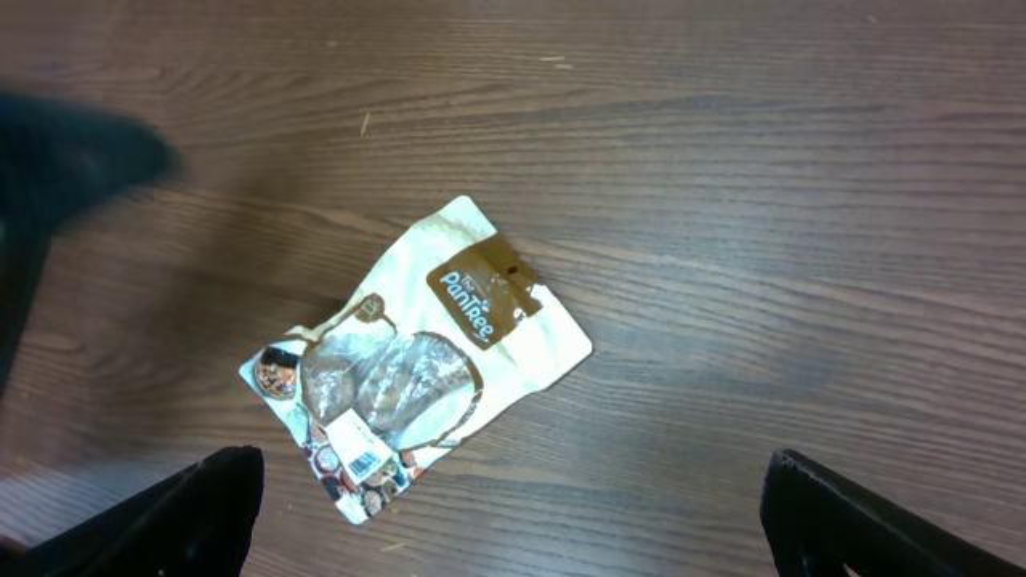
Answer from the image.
Comparing the white barcode label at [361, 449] with the tan packet, the longer one in reality is the tan packet.
The way the white barcode label must go, vertically in the frame, to land at the tan packet is up.
